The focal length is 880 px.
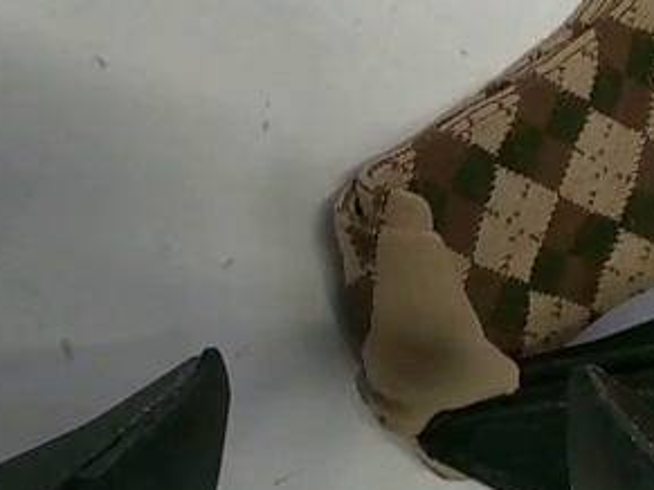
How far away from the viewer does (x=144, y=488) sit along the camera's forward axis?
0.11 m

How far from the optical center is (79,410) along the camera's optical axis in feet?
0.55

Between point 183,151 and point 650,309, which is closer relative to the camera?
point 183,151

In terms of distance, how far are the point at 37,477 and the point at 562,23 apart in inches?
6.73

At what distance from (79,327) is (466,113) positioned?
96mm

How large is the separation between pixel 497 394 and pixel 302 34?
0.293ft

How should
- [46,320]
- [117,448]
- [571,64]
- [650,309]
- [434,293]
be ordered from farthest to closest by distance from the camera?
[650,309] → [571,64] → [434,293] → [46,320] → [117,448]

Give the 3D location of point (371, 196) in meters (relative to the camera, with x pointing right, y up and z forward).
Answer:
(0.010, 0.010, 0.187)

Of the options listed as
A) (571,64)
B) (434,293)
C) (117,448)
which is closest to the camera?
(117,448)

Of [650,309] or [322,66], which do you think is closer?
[322,66]

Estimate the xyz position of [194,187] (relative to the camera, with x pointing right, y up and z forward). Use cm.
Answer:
(-2.5, 1.1, 17.0)

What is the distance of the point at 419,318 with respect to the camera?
183 mm

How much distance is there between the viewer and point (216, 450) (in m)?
0.14

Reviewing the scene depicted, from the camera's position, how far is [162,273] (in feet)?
0.56

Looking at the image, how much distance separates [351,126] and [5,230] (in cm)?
7.2

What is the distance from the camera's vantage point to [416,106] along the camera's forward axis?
0.645 ft

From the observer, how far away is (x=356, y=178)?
7.53 inches

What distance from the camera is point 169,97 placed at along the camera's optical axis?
16.3 cm

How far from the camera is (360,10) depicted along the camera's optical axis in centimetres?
18.2

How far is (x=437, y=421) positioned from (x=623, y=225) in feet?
0.25

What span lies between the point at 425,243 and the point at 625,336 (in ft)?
0.21

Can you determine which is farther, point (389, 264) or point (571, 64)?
point (571, 64)

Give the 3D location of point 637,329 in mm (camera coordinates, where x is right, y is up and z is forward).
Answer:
(76, -21, 209)
